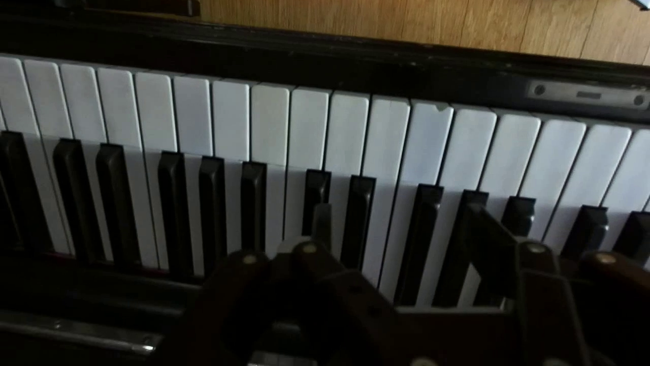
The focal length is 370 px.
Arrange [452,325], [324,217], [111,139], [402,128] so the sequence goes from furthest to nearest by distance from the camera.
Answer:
1. [111,139]
2. [402,128]
3. [324,217]
4. [452,325]

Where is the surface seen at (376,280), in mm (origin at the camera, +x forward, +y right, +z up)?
(260, 34, -67)

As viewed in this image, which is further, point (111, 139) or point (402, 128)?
point (111, 139)

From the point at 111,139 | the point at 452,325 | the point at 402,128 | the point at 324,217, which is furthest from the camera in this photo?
the point at 111,139

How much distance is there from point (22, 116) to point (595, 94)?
0.35 meters

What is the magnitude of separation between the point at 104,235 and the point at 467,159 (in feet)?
0.82

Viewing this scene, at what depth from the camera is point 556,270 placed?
0.11m

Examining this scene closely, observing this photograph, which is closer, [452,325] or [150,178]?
[452,325]

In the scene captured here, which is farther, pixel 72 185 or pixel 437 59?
pixel 72 185

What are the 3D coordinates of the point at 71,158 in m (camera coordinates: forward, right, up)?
(0.238, -0.163, 0.016)

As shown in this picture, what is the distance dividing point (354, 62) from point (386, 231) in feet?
0.35

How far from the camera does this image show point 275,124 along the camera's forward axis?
0.728 ft

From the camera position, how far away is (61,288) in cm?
26.2

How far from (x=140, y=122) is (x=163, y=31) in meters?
0.06

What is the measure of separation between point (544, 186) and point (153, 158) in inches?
9.48

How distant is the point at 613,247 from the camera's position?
229 mm

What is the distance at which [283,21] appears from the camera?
895mm

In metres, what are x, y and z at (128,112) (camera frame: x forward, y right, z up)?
(0.229, -0.122, 0.044)

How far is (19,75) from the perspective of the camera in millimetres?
227

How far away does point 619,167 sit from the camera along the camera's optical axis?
208 mm

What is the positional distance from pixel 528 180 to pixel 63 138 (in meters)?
0.29

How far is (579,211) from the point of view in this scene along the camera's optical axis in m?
0.22

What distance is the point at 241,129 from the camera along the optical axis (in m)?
0.23
